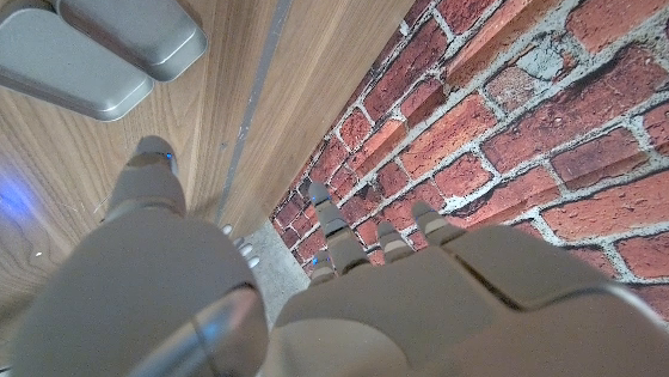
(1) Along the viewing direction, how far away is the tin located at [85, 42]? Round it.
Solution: Estimated at 7 inches.
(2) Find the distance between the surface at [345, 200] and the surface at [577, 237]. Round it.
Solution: Close to 18 inches.
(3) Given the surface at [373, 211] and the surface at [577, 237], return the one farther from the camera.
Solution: It's the surface at [373, 211].
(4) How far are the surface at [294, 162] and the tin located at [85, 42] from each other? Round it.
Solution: Around 20 inches, point to point.
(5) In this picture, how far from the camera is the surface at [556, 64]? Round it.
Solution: About 14 inches from the camera.
